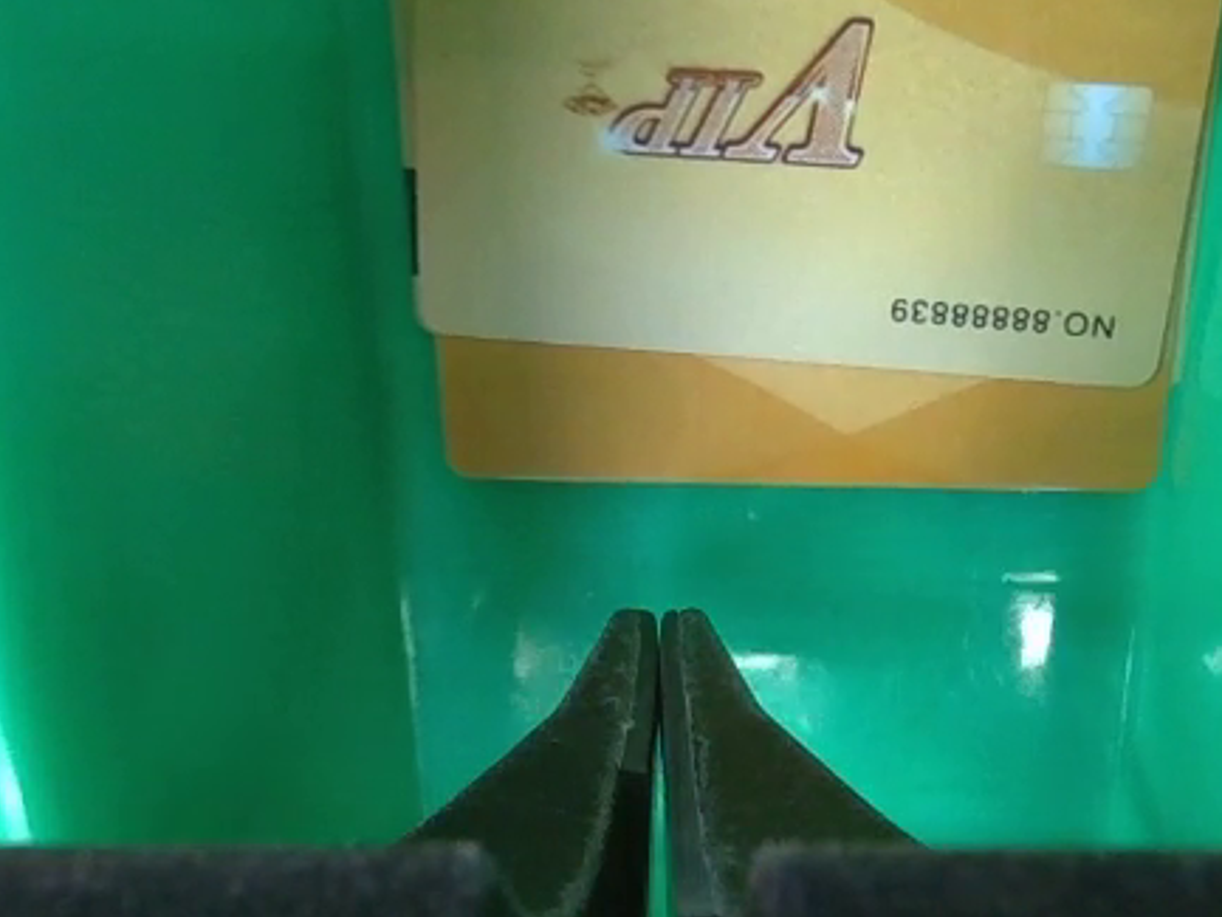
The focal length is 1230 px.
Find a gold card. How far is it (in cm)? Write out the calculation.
Location: (811, 49)
Edges: (410, 149), (1195, 149)
Apparent span = 1195 − 410 = 785 px
Actual span ≈ 8.6 cm
Distance = focal length × actual span ÷ apparent span = 1230 × 8.6 ÷ 785 = 13.5 cm
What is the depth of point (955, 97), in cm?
13.1
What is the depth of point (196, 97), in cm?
11.2
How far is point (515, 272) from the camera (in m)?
0.143
